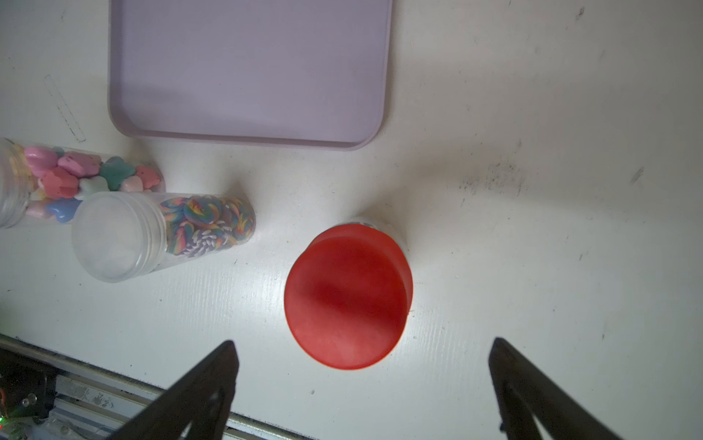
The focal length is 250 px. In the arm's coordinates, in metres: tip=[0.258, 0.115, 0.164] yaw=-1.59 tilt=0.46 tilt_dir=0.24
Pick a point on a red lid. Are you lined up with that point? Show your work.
Red lid: pixel (348, 297)
Spot straight below the gripper: (366, 322)
Gap right in the picture ≈ -0.008 m
Gap up in the picture ≈ 0.012 m
Picture right, in the arm's axes = (cos(yaw), sin(yaw)) = (cos(-1.59), sin(-1.59)) = (-0.019, -1.000)
Picture up, in the arm's axes = (-sin(yaw), cos(yaw)) = (1.000, -0.019)
Move = gap right × picture right + gap up × picture up = -0.008 × (-0.019, -1.000) + 0.012 × (1.000, -0.019) = (0.012, 0.008) m
Target = tip + move = (0.258, 0.115) + (0.012, 0.008) = (0.270, 0.123) m
Distance to move = √(0.012² + 0.008²) = 0.014 m
Lined up (within 0.02 m)? 0.014 < 0.02, so yes
